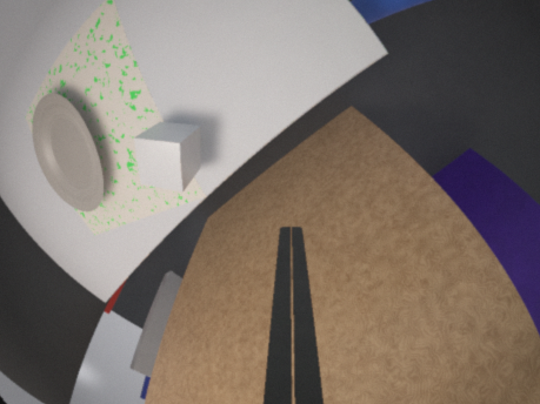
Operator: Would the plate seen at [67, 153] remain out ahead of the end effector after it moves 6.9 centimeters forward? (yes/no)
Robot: yes
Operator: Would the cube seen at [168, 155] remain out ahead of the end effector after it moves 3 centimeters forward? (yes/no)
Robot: yes
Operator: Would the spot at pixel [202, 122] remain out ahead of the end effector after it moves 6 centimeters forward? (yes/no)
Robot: yes
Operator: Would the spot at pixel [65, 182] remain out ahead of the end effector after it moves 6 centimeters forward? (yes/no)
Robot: yes
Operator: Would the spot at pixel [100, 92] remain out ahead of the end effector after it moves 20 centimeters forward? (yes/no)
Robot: no
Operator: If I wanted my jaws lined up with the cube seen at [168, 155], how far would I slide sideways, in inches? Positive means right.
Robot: -4.5
